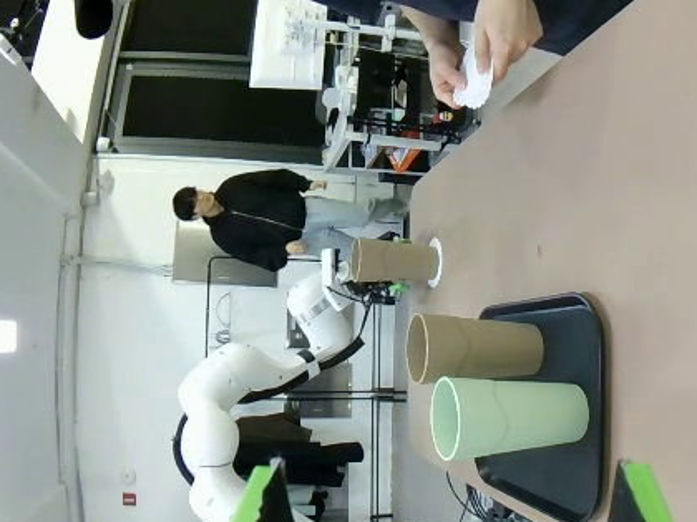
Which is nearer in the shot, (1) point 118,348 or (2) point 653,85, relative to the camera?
(2) point 653,85

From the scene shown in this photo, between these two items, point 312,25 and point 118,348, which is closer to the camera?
point 312,25

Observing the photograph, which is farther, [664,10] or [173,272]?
[173,272]

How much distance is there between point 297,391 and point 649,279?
413.2cm

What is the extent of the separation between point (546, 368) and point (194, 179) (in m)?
4.31

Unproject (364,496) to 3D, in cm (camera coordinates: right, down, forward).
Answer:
(9.8, 184.3, 443.3)

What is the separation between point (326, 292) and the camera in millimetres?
1304

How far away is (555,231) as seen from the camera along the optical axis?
0.70 meters

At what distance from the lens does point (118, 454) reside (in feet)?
13.96

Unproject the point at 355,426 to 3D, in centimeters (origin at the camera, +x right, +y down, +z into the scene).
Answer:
(4.5, 128.1, 450.1)

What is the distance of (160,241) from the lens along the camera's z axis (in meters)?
4.55

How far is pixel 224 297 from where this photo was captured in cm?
454.9

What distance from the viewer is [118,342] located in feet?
14.39

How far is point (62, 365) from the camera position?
4067mm

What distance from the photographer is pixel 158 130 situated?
4709mm

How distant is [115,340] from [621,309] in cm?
439.9

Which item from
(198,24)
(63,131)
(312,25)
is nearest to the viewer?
(312,25)

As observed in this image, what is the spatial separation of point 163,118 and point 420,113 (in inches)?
95.02

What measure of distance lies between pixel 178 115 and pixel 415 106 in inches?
91.57

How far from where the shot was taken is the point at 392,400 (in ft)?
14.86

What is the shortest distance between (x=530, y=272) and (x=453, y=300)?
0.933 ft

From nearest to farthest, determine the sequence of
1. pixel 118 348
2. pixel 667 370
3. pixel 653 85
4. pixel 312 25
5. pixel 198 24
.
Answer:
pixel 667 370
pixel 653 85
pixel 312 25
pixel 118 348
pixel 198 24

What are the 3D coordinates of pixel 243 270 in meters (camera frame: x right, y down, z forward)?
(-0.822, 0.070, 4.599)
